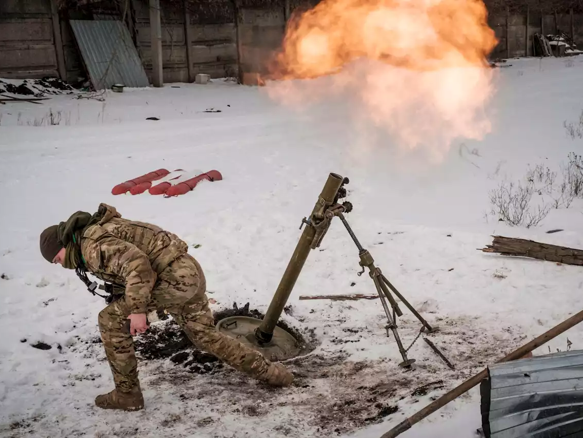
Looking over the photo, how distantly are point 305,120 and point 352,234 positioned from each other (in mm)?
9587

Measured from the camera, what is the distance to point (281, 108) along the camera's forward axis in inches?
598

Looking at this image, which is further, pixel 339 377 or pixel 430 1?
pixel 430 1

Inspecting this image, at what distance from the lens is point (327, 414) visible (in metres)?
4.16

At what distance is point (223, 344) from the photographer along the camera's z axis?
176 inches

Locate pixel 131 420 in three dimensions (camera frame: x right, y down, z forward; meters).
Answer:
(-1.15, 1.44, 4.16)

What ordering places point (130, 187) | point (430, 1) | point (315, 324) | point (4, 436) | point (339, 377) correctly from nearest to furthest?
point (4, 436), point (339, 377), point (315, 324), point (130, 187), point (430, 1)

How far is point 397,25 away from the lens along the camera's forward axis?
15822mm

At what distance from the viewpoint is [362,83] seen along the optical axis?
16528mm

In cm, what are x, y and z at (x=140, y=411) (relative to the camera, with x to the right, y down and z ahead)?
(-111, 141, 426)

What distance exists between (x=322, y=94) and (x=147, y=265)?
13.2 metres

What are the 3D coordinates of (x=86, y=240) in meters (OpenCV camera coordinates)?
(-1.40, 0.15, 3.98)

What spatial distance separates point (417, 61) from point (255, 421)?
16.7m

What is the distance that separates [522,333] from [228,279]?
322 centimetres

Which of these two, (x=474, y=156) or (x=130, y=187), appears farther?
(x=474, y=156)

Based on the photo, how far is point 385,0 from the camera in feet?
45.7

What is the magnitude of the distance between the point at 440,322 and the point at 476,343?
0.56 meters

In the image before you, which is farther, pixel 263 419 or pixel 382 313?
pixel 382 313

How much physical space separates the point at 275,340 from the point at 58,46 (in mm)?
13719

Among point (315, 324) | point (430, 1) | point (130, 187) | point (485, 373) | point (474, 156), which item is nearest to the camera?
point (485, 373)

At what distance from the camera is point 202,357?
5.19 meters

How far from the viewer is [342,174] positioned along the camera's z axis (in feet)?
34.0

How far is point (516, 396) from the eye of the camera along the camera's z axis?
8.77 feet
